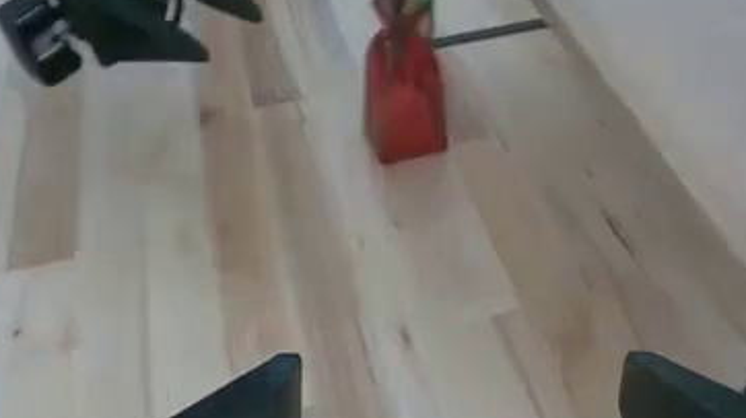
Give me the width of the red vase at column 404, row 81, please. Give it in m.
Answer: Something like 0.050 m.
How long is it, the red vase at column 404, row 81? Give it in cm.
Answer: It's 10.2 cm long.
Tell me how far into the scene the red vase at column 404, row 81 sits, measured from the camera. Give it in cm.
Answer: Roughly 44.4 cm.
